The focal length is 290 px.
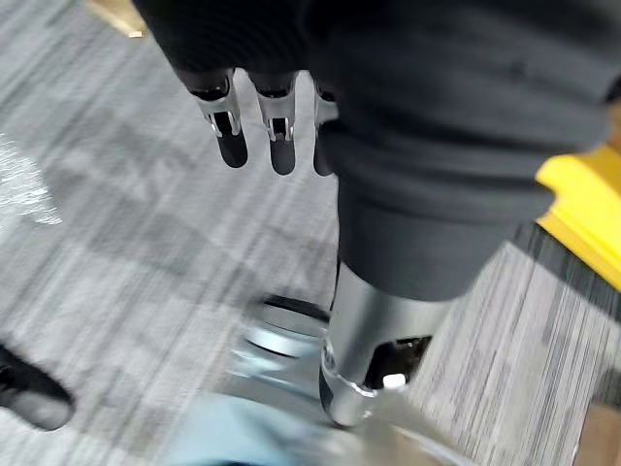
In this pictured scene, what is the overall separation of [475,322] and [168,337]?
65.7 cm

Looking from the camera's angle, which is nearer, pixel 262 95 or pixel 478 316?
pixel 262 95

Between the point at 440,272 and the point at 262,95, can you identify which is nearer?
the point at 440,272

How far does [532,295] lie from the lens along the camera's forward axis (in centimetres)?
76.5

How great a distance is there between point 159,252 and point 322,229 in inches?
12.44

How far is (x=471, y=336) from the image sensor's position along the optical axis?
26.52 inches

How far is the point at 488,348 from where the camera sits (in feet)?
2.259

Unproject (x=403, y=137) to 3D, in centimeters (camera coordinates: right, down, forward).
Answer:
(1.7, -2.1, 5.9)

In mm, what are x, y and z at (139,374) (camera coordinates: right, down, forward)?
(-320, 238, 523)

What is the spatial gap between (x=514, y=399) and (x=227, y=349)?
67.9 cm

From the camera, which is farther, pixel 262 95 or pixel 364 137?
pixel 262 95

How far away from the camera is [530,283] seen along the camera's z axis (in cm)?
76.7

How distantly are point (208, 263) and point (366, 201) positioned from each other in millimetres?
545

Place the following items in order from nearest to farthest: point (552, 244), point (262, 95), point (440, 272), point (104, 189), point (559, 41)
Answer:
point (559, 41) < point (440, 272) < point (262, 95) < point (104, 189) < point (552, 244)

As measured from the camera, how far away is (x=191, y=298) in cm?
55.3

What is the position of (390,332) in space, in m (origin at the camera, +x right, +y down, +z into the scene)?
(0.024, 0.030, 0.097)

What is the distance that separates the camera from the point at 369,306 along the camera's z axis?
94mm

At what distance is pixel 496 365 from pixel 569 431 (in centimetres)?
32.4

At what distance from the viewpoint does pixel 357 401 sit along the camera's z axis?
131 mm

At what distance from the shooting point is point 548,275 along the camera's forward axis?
796mm

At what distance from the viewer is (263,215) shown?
590 millimetres

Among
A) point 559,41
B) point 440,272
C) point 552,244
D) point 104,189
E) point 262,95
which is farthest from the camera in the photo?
point 552,244

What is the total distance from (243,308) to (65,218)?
35.5cm
